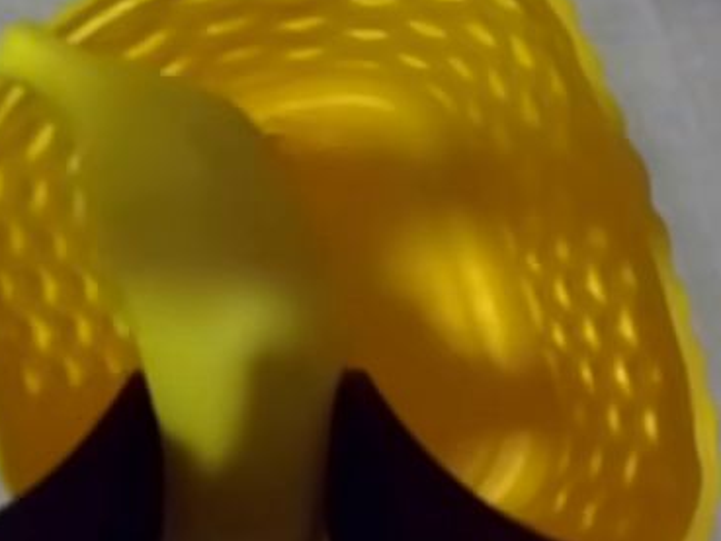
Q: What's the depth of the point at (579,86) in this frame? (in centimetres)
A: 20.1 cm
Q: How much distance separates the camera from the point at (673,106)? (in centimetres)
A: 29.2 cm
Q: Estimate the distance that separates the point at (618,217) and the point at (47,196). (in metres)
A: 0.171 m
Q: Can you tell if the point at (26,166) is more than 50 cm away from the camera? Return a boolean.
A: False
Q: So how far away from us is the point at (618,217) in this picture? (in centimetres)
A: 20.4 cm
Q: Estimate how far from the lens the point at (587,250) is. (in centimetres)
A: 22.8 cm
